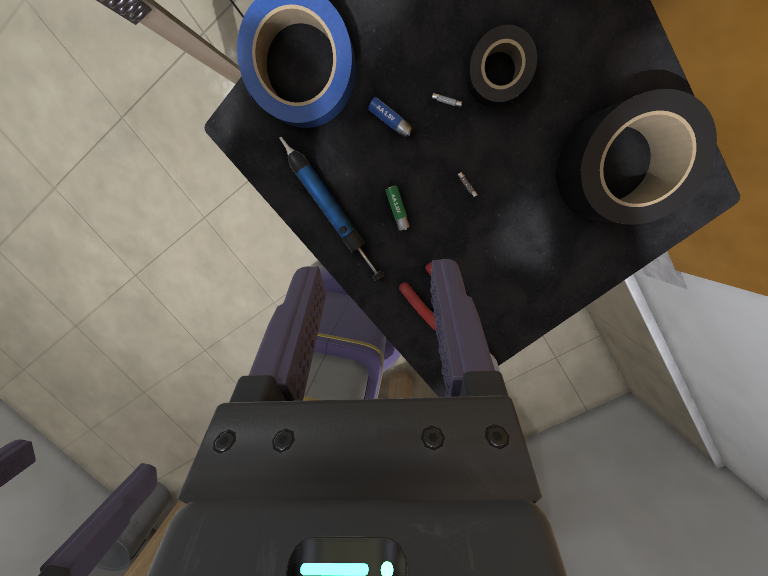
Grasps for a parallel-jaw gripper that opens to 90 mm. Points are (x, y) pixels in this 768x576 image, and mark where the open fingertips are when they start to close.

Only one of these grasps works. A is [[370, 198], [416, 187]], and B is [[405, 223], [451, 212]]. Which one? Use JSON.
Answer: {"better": "A", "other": "finger_hits_object"}

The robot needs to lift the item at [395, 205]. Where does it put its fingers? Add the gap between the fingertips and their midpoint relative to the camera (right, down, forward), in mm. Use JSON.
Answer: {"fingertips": [[383, 213], [412, 203]], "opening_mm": 35, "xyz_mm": [16, -92, 344]}

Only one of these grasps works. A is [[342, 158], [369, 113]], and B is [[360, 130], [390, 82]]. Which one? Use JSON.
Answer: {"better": "B", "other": "finger_hits_object"}

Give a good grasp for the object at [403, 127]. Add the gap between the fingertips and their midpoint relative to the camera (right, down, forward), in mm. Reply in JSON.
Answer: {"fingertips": [[381, 135], [401, 104]], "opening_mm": 36, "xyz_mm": [8, -179, 317]}

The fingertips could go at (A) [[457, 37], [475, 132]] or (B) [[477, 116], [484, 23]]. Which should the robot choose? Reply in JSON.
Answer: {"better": "B", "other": "slips"}

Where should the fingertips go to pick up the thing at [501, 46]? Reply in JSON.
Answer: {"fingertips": [[466, 41], [527, 100]]}

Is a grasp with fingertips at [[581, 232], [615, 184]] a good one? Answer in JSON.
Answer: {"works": true}

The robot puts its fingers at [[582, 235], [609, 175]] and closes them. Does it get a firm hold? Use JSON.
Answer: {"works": true}

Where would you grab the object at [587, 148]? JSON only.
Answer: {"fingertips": [[626, 137], [631, 86]]}

